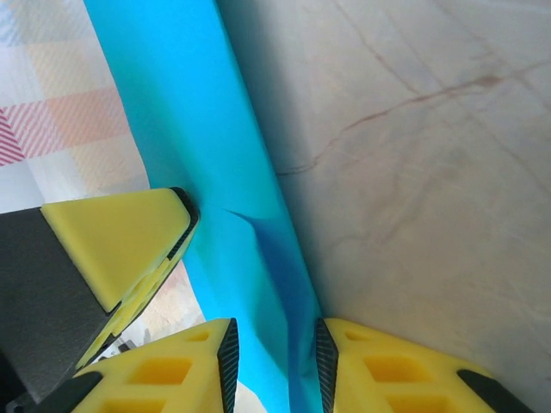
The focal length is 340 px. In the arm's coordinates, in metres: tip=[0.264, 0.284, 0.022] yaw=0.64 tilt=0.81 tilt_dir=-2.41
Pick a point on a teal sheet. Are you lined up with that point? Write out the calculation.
Teal sheet: at (167, 49)
Spot straight below the gripper: (293, 322)
Offset right in the picture ~ -0.049 m
Offset up in the picture ~ 0.069 m
Picture right, in the arm's axes = (cos(yaw), sin(yaw)) = (cos(0.64), sin(0.64)) = (0.802, 0.597)
Picture up, in the arm's axes = (-sin(yaw), cos(yaw)) = (-0.597, 0.802)
Move = offset right * picture right + offset up * picture up = -0.049 * (0.802, 0.597) + 0.069 * (-0.597, 0.802) = (-0.080, 0.026) m
Target = tip + move = (0.264, 0.284) + (-0.080, 0.026) = (0.184, 0.310) m
Length of the move = sqrt((-0.080)**2 + 0.026**2) = 0.084 m
Lined up (within 0.02 m)? 0.084 >= 0.02, so no
